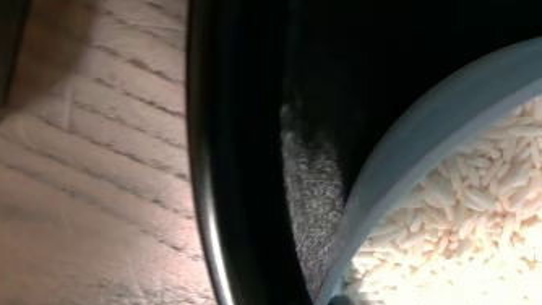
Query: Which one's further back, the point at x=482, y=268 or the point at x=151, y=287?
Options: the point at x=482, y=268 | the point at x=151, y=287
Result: the point at x=151, y=287
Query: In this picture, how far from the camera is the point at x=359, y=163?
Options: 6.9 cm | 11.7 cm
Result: 11.7 cm
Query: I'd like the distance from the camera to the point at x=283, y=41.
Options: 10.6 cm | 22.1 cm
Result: 10.6 cm
